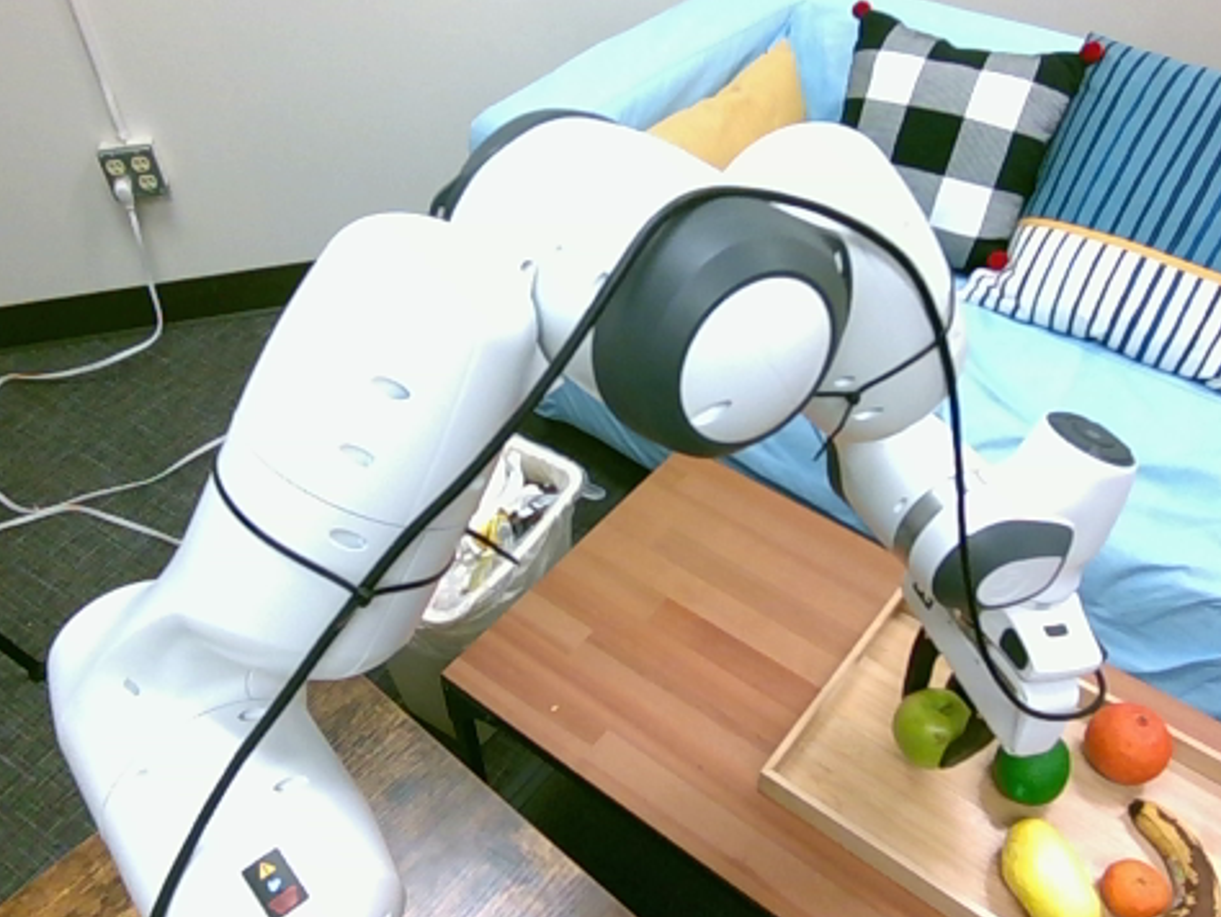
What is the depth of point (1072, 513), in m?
0.714
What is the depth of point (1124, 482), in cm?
71.6
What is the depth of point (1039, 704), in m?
0.771
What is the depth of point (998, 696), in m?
0.819
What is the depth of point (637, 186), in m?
0.413
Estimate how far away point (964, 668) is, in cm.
86.1
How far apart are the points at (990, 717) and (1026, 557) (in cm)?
19.7
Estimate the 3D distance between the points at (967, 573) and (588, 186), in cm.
41.3
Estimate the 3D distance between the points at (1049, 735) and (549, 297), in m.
0.583
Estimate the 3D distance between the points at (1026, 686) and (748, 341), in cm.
51.7
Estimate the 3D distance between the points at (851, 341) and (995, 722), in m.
0.462
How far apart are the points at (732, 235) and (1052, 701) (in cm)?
55.2
